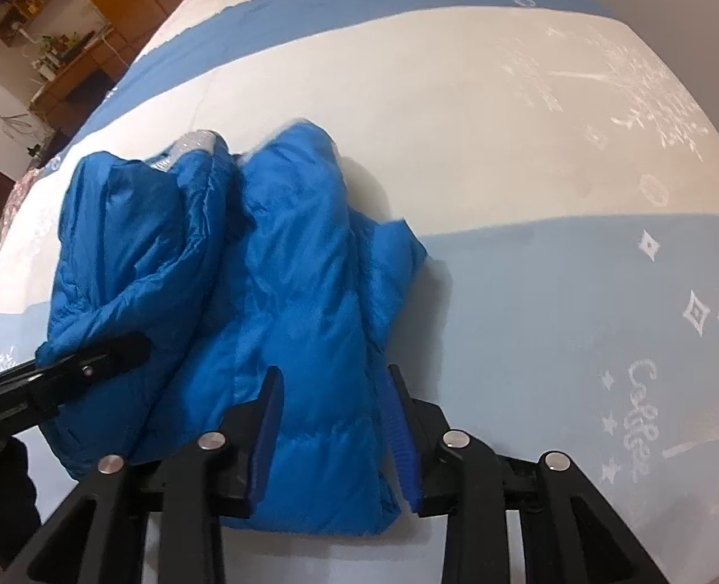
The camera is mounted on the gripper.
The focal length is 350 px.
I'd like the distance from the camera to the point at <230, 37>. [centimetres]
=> Close to 44.3 centimetres.
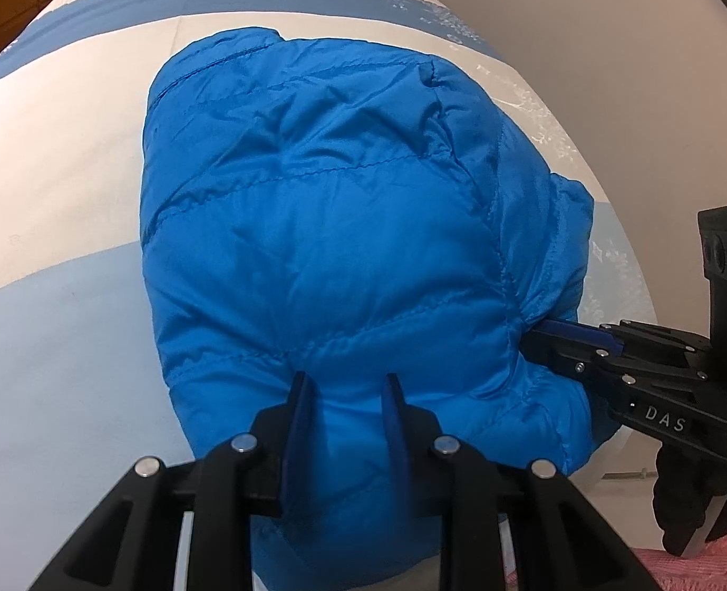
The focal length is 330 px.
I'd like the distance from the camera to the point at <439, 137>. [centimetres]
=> Close to 13.1 centimetres.
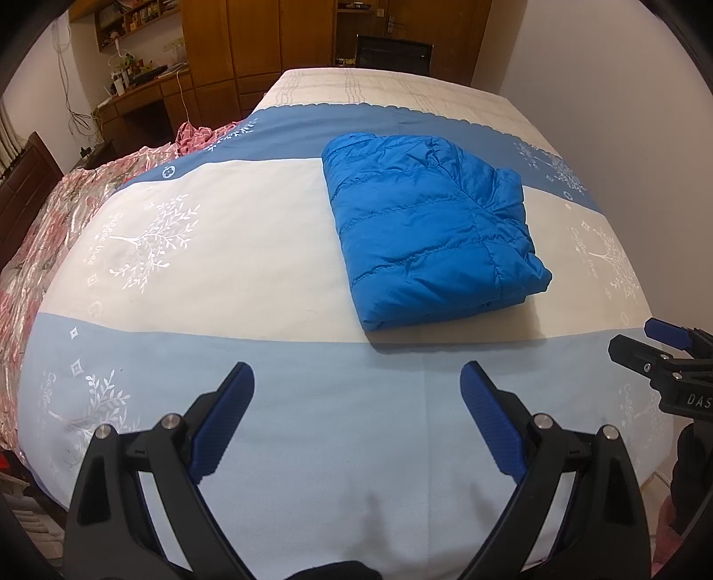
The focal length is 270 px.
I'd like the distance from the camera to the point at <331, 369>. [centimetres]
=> Close to 27.8 centimetres.
